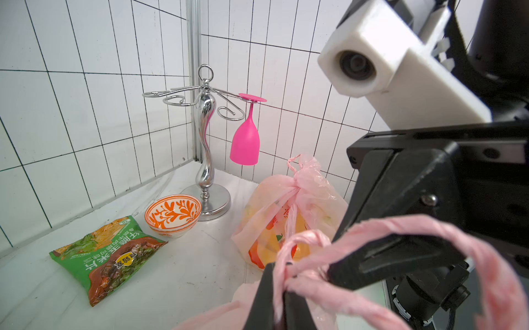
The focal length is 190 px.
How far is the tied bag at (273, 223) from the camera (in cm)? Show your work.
True size ~ 23.2 cm
Endpoints: (238, 248), (330, 185)
Size in pixels = sqrt((330 - 238)**2 + (248 - 185)**2) = 112 px
Depth = focal length * true size / size in pixels = 190 * 23.2 / 112 = 39.4 cm
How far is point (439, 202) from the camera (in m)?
0.084
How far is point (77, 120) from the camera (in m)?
0.421
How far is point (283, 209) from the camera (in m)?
0.366
